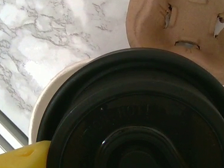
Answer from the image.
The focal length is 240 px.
For a straight-on approach to the round black lid seen at (141, 140), shift the end effector 0.0 cm left and 1.5 cm up.
